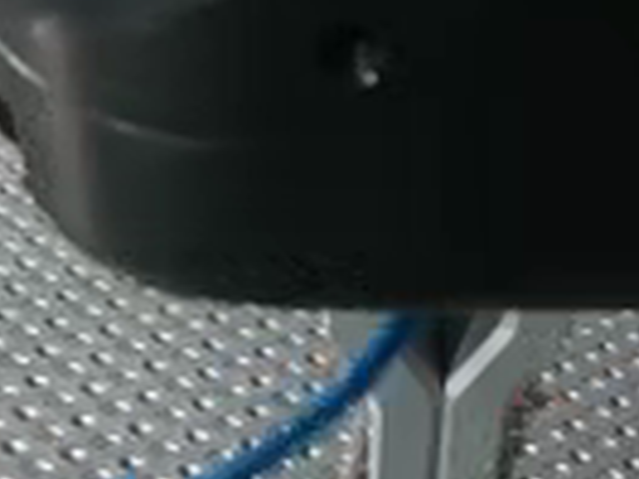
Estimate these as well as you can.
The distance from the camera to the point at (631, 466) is 535 mm.
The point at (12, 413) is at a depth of 506 mm.
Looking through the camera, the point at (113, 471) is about 487 mm away.
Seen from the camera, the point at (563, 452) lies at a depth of 534 mm.
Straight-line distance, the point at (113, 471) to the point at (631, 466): 190 mm.
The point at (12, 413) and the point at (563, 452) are 199 mm apart.
